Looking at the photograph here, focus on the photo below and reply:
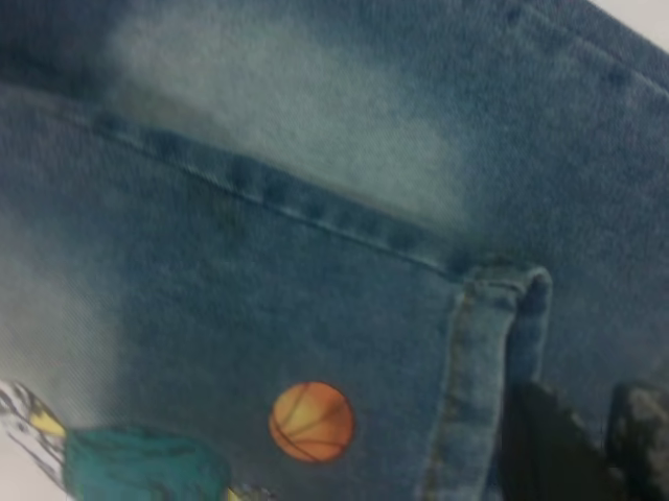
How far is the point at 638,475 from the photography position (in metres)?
0.115

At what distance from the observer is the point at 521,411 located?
4.49 inches

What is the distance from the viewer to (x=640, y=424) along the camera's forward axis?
11.4 centimetres

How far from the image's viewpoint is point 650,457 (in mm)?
111

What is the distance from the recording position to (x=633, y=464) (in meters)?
0.116
